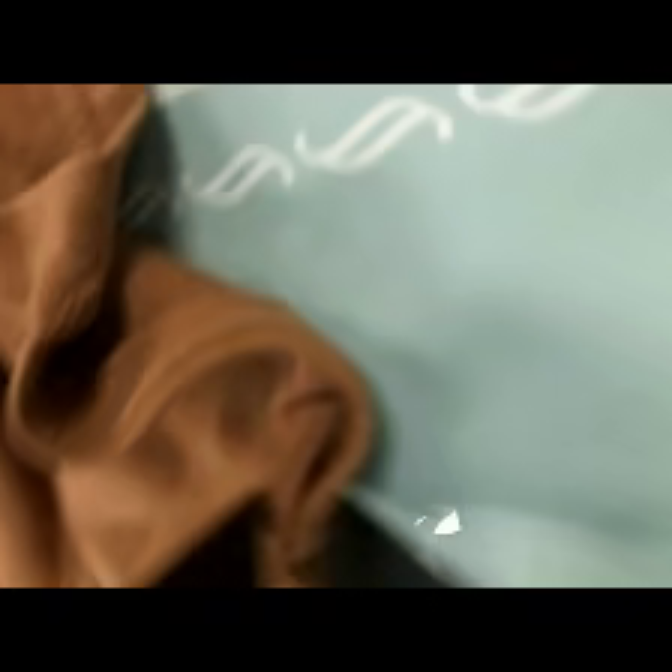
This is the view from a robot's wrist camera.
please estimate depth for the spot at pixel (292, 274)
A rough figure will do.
The camera is 14 centimeters from the spot at pixel (292, 274).
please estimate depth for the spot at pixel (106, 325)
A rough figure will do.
The camera is 15 centimeters from the spot at pixel (106, 325).
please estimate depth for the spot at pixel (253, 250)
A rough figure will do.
The camera is 15 centimeters from the spot at pixel (253, 250).
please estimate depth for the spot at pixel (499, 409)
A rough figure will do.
The camera is 13 centimeters from the spot at pixel (499, 409).
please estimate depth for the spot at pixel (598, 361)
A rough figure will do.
The camera is 12 centimeters from the spot at pixel (598, 361).
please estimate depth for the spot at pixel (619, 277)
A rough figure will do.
The camera is 11 centimeters from the spot at pixel (619, 277).
